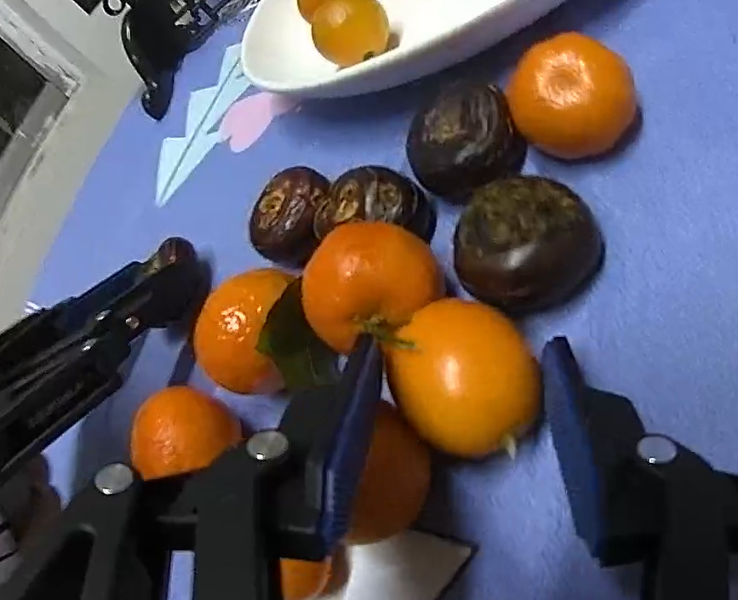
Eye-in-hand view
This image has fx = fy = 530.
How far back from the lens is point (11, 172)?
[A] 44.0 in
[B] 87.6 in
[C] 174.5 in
A
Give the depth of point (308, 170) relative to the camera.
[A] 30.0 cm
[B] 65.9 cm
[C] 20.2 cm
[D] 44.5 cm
C
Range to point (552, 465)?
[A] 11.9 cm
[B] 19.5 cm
A
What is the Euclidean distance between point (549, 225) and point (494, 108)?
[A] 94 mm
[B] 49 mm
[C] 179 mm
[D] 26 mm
B
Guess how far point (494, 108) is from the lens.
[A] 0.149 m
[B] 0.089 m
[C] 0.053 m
A
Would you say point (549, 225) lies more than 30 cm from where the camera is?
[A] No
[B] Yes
A
